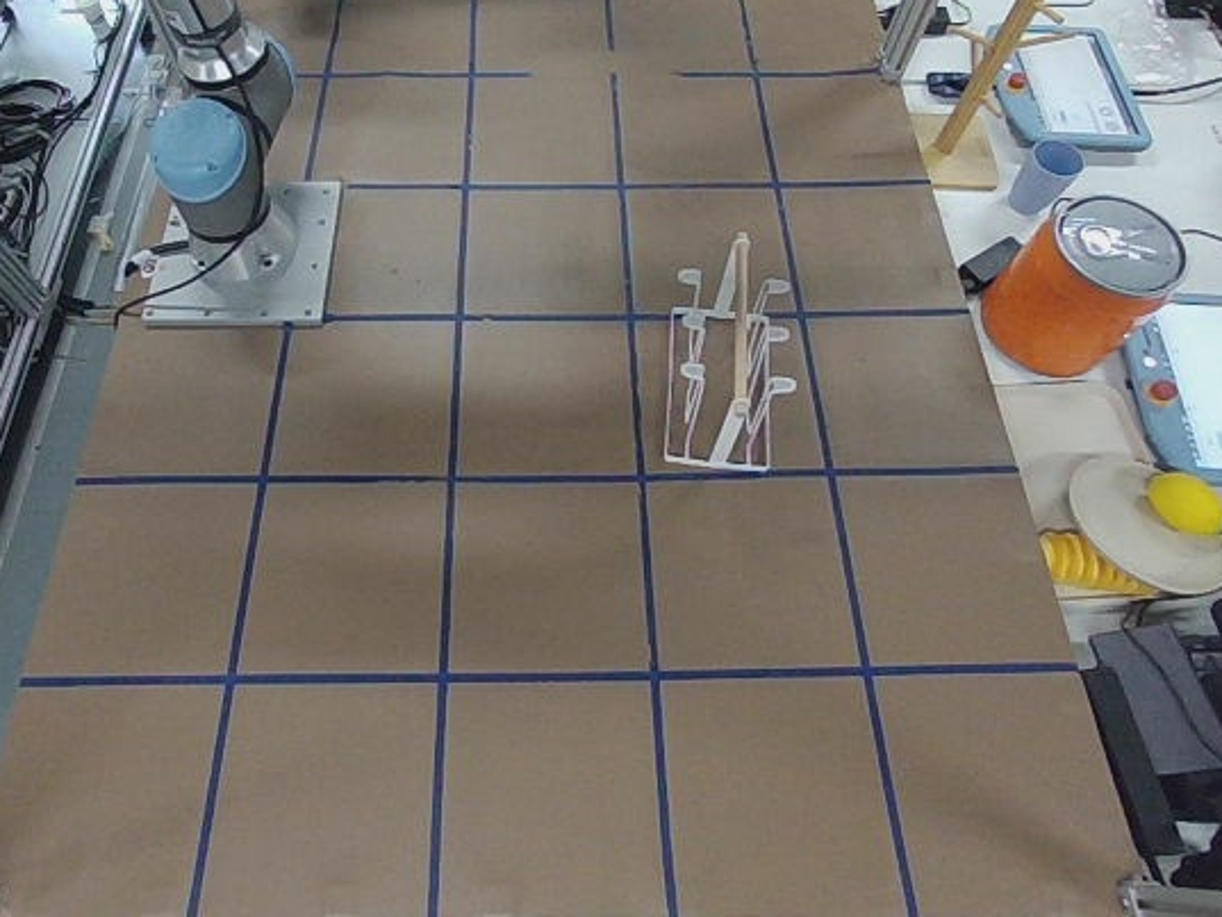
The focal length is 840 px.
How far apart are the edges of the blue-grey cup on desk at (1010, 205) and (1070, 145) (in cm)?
12.0
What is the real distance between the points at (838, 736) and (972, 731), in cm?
14.6
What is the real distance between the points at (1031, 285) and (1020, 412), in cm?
18.7
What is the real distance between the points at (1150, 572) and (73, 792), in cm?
126.0
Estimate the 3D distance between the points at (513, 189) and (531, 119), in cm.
15.0
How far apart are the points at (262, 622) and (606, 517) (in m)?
0.423
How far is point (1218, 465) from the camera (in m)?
1.115
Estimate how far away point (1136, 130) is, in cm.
139.6
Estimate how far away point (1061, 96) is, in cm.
144.6
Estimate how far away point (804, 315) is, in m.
1.178
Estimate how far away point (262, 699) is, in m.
0.936
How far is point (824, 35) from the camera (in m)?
1.461
